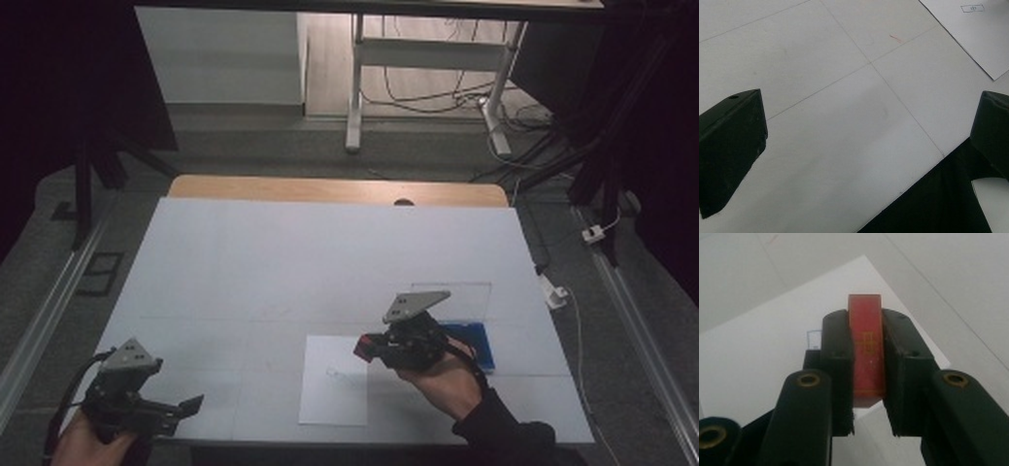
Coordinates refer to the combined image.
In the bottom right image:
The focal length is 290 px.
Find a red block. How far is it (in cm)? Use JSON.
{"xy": [865, 345], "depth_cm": 9.5}
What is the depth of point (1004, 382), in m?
0.168
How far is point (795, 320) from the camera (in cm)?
20.4
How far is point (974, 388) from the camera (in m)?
0.069
